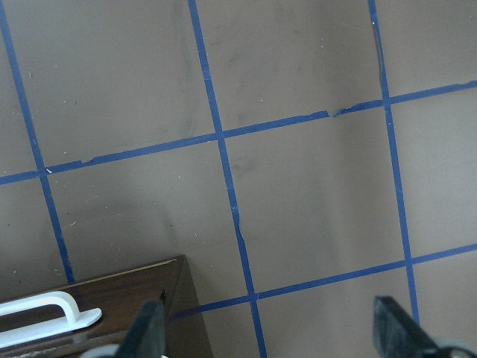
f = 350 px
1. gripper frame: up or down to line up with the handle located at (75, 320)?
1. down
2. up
1. down
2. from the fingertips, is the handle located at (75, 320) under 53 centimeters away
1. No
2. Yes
2. Yes
